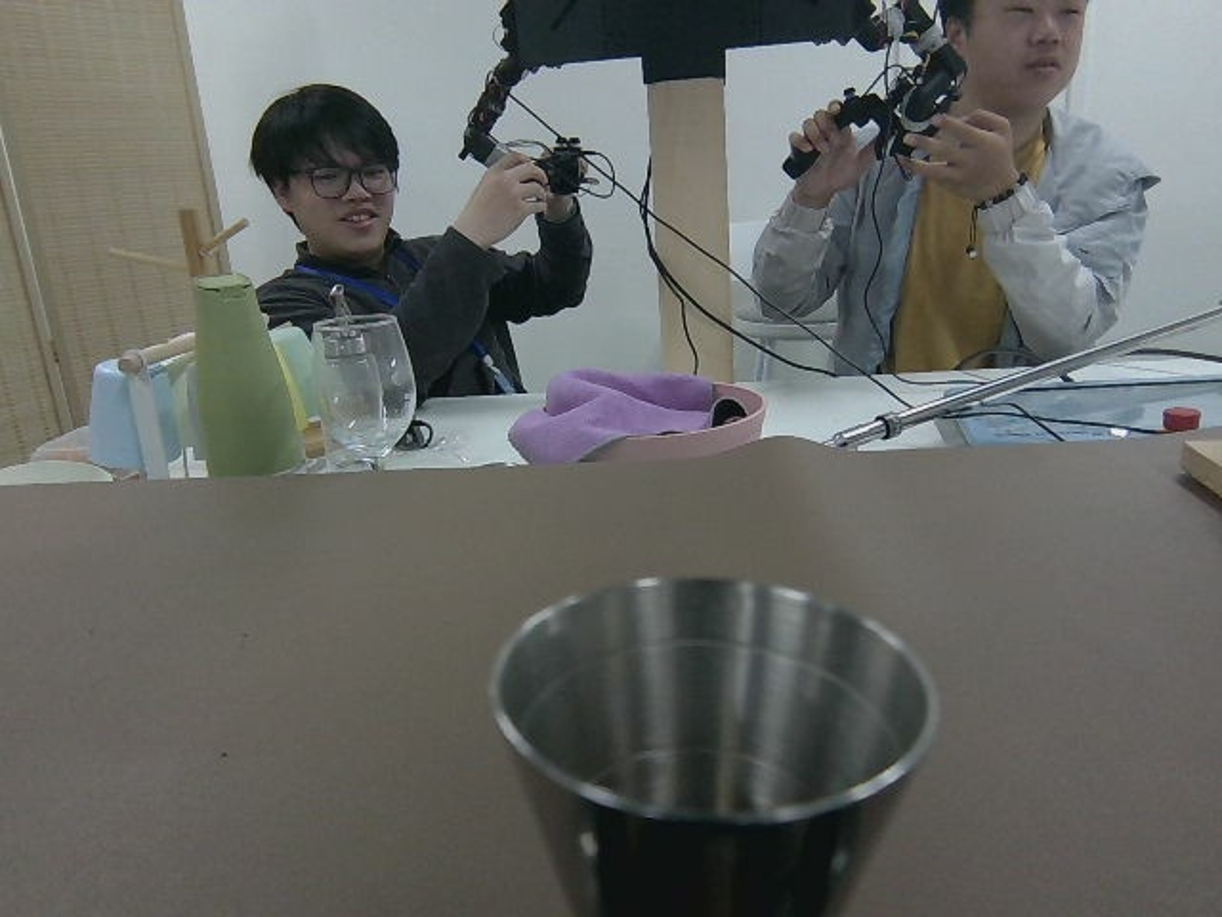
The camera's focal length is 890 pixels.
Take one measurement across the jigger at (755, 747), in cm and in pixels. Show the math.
Real size ≈ 9.0 cm
Edge pixels: (510, 747), (927, 747)
Apparent size = 927 - 510 = 417 px
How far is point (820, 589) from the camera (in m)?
0.39
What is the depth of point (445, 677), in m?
0.34
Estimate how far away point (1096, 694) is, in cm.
30.0
